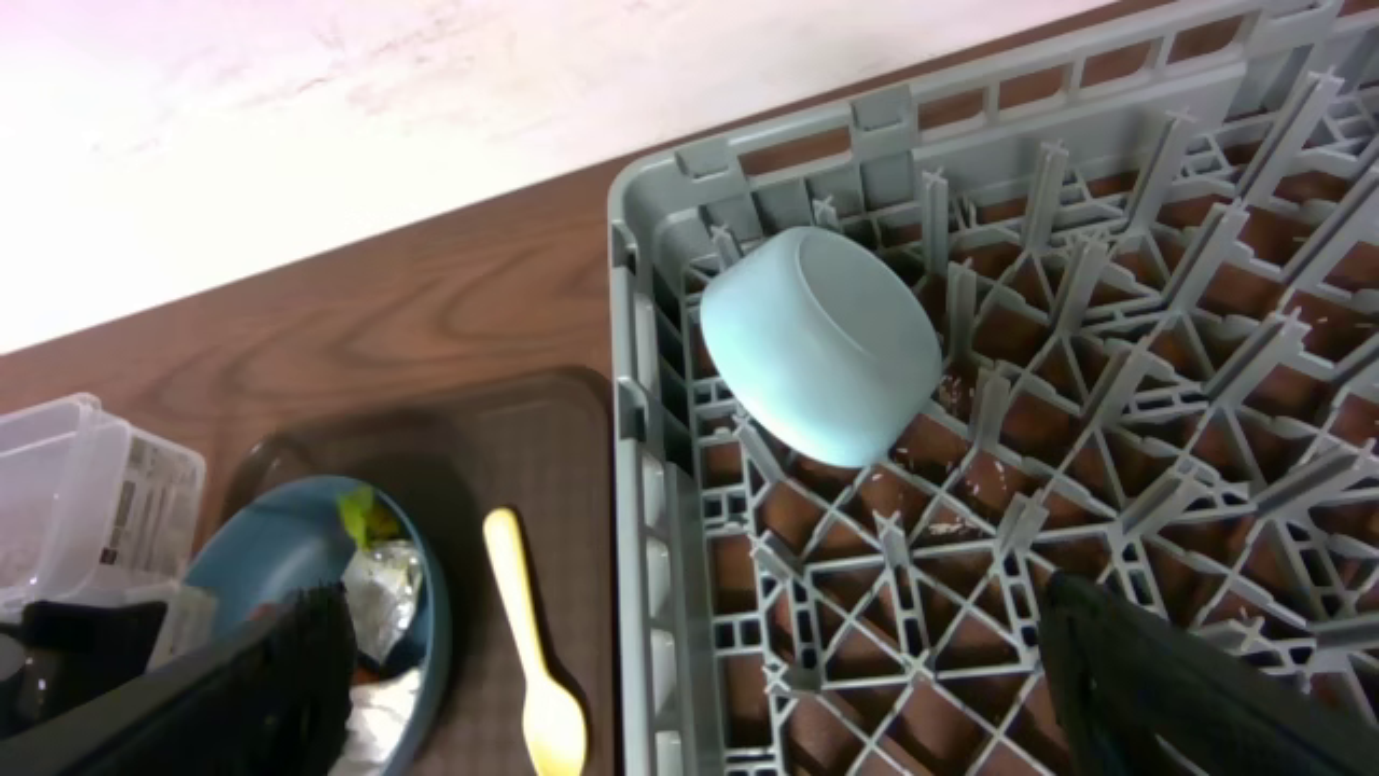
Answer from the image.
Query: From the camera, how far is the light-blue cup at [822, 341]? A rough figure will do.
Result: 302 mm.
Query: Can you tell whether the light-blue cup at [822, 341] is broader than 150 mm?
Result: No.
